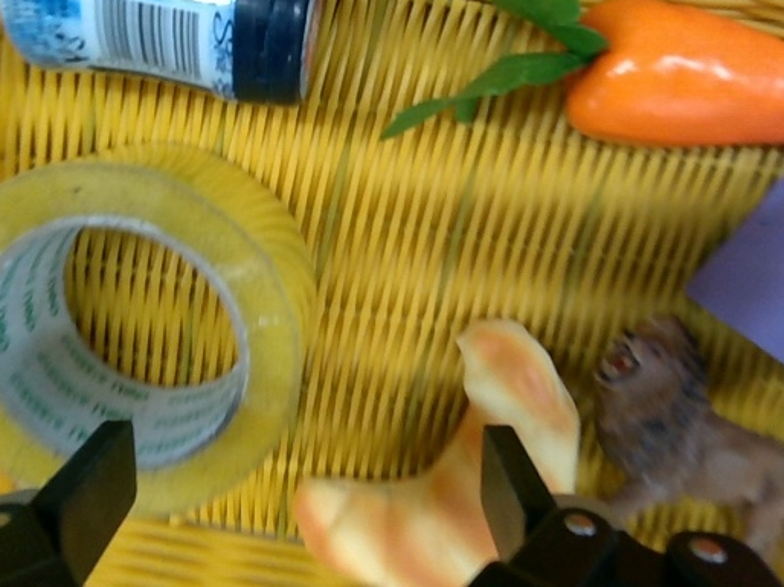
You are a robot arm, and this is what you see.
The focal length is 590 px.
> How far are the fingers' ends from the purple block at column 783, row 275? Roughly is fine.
15 cm
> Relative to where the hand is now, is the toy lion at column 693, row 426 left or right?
Right
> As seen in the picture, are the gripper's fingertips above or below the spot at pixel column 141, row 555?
Above
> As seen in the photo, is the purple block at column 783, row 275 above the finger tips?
Yes
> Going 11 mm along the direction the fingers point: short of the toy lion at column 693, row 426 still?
Yes
